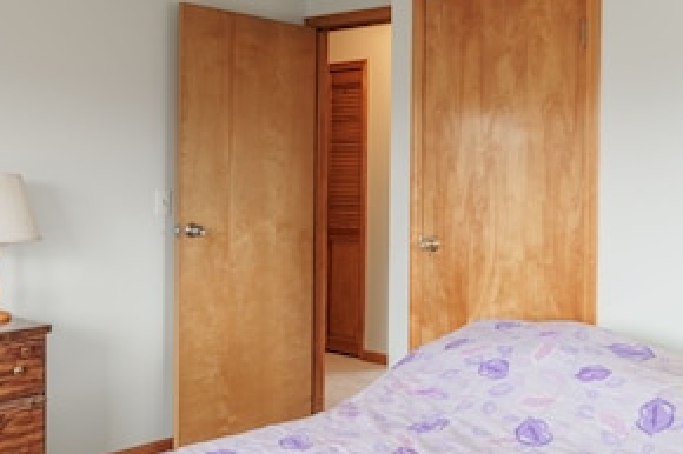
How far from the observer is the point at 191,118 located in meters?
3.98

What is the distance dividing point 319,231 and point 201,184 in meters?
0.76

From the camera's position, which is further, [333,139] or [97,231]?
[333,139]

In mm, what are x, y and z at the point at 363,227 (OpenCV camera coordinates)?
(169, -4, 6042)

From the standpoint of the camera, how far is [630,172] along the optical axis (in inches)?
115

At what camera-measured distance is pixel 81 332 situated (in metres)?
3.84

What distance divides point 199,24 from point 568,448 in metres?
2.61

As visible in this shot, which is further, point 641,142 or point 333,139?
point 333,139

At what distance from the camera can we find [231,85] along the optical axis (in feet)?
13.5

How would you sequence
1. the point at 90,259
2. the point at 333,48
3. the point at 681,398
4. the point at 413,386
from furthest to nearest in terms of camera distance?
the point at 333,48
the point at 90,259
the point at 413,386
the point at 681,398

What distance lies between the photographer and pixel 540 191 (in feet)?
10.5

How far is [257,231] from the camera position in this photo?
429 cm

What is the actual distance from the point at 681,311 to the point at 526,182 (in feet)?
2.52

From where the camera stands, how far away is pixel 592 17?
300cm

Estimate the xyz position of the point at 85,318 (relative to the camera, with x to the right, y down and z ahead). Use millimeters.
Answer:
(-1068, 384, 3851)

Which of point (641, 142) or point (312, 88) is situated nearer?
point (641, 142)

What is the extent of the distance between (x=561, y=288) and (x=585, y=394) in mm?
884

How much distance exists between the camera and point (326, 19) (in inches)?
176

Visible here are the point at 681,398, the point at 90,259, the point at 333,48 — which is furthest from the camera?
the point at 333,48

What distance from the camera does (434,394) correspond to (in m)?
2.55

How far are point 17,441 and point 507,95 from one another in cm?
214

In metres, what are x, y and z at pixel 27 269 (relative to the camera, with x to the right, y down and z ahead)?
(-1.24, 0.16, 3.65)

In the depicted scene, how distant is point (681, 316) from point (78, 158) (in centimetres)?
251
